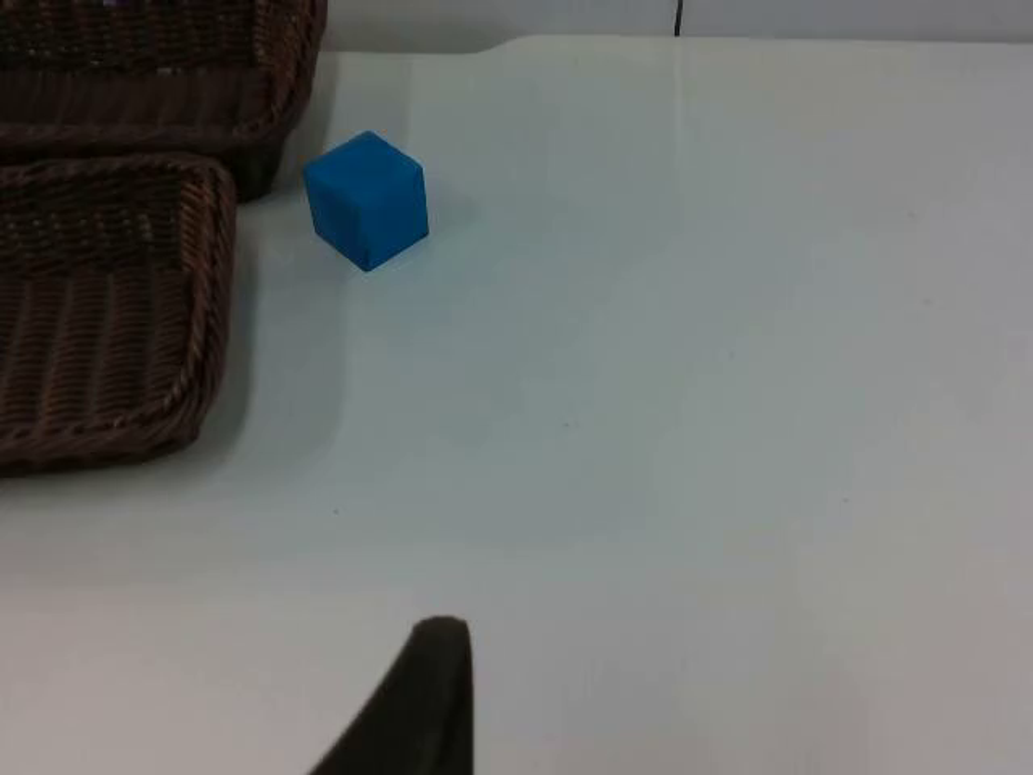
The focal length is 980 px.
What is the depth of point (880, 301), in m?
0.550
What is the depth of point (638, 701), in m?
0.402
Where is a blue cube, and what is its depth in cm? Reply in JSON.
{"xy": [368, 199], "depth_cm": 53.6}
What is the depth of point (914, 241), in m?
0.582
